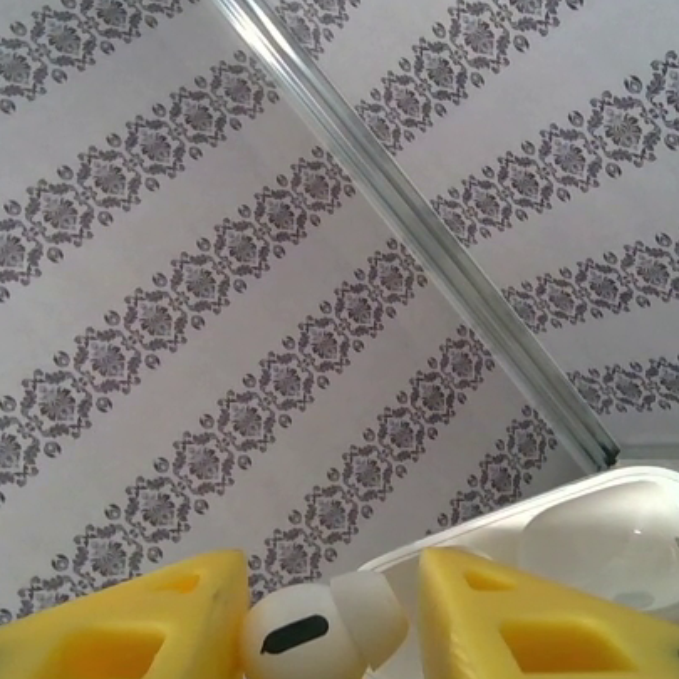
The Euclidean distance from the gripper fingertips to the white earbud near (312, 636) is 0.6 in.
